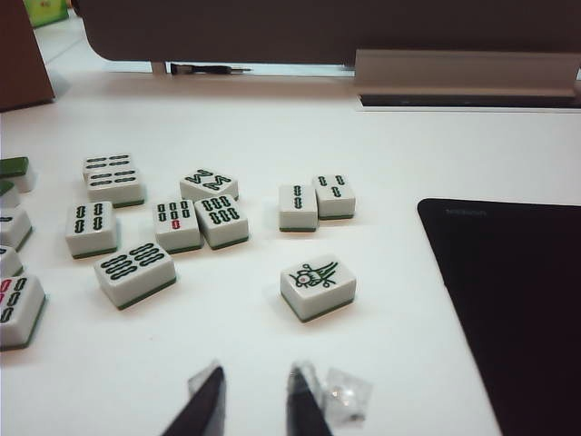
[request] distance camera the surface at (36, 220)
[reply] 35.1 centimeters
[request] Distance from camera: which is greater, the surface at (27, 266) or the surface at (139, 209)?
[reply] the surface at (139, 209)
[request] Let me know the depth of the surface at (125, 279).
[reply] 26.7 centimeters
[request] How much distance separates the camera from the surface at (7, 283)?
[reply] 26.0 centimeters
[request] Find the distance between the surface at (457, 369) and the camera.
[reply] 24.5 centimeters
